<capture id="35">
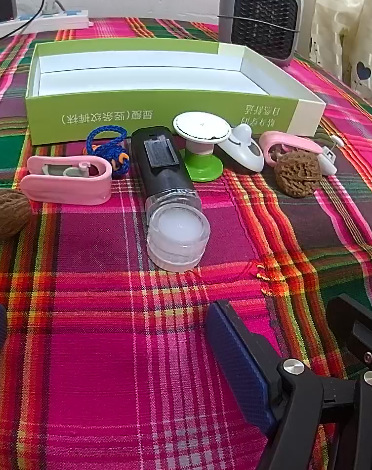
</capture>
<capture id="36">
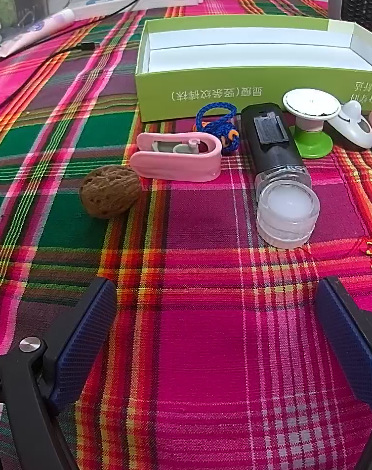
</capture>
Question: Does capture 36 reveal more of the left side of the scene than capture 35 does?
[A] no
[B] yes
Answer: B

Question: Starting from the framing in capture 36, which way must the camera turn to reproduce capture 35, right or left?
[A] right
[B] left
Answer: A

